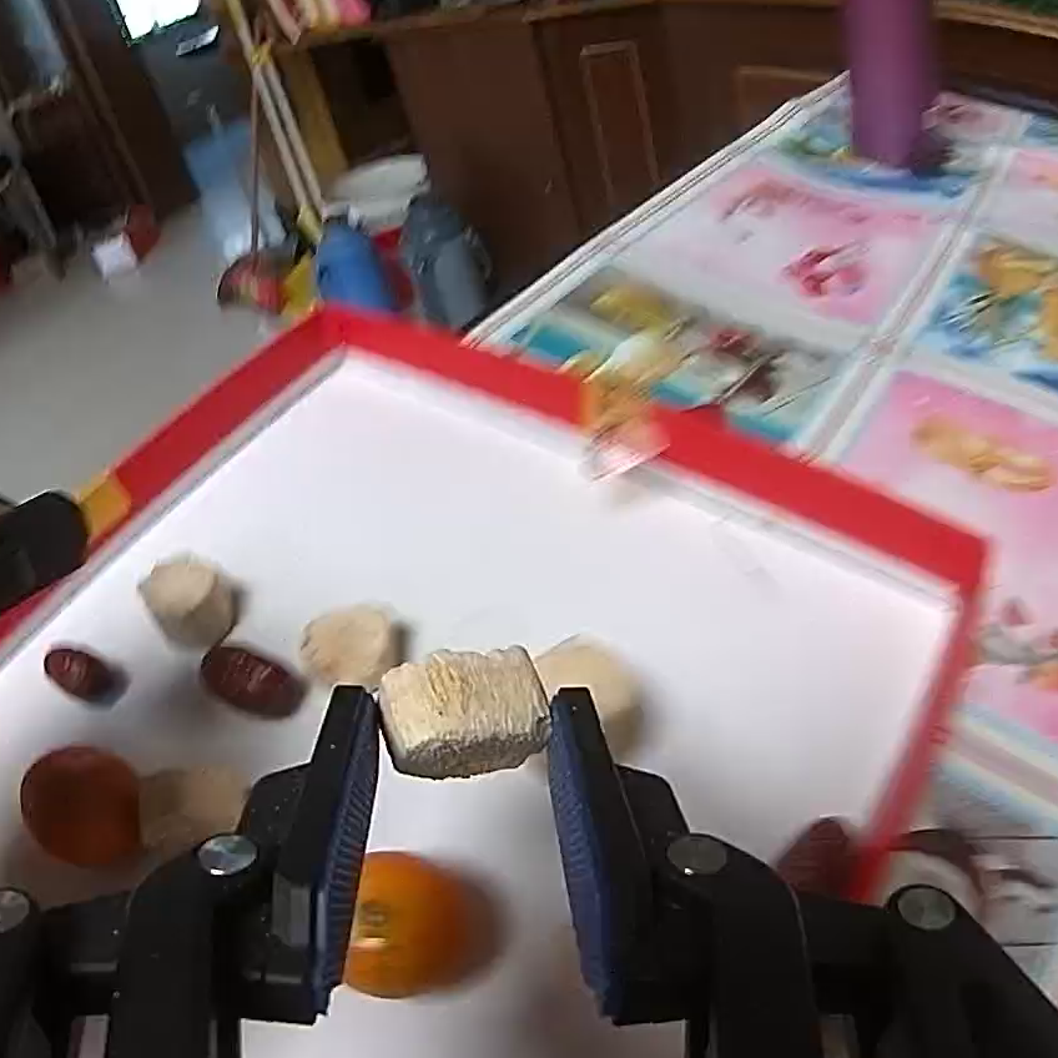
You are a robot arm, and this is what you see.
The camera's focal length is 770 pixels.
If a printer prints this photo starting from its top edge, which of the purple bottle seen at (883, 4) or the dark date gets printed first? the purple bottle
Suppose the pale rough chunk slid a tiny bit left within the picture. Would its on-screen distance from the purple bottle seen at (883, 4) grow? yes
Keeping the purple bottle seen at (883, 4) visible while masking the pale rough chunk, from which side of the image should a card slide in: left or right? left
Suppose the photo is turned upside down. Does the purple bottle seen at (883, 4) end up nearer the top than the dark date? no
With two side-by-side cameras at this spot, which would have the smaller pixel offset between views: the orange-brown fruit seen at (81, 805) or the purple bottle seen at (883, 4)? the purple bottle
